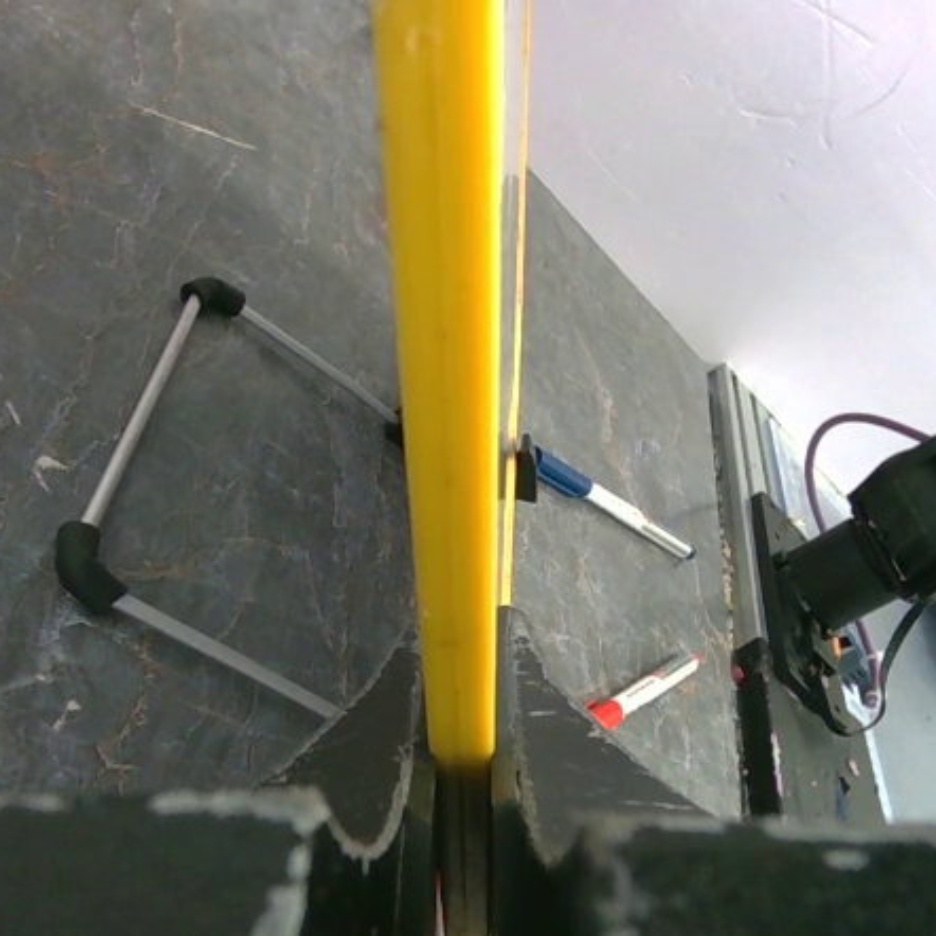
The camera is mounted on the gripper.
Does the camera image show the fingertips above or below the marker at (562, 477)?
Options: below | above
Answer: below
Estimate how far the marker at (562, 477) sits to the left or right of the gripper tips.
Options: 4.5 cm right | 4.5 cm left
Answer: 4.5 cm right
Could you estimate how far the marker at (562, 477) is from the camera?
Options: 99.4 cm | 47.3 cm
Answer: 47.3 cm
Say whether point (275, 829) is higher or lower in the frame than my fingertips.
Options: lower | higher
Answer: lower
